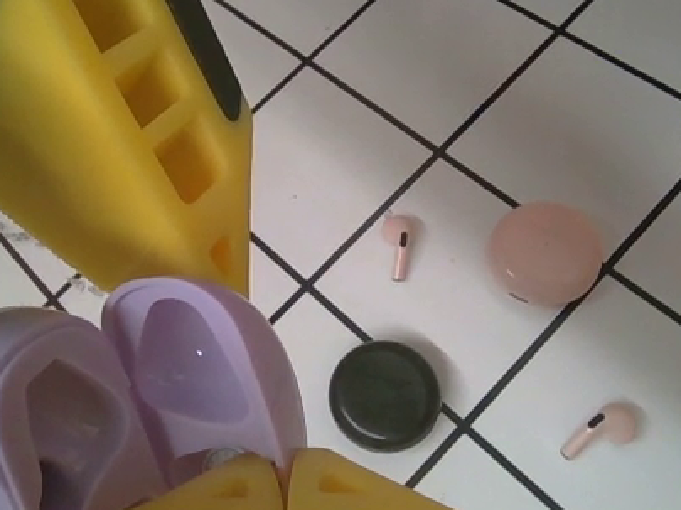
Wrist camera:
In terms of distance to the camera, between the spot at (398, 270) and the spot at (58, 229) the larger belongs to the spot at (398, 270).
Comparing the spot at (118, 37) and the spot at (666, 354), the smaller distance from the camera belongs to the spot at (118, 37).
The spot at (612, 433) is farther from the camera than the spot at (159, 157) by 7.8 inches.
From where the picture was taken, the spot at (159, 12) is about 3.6 inches away.
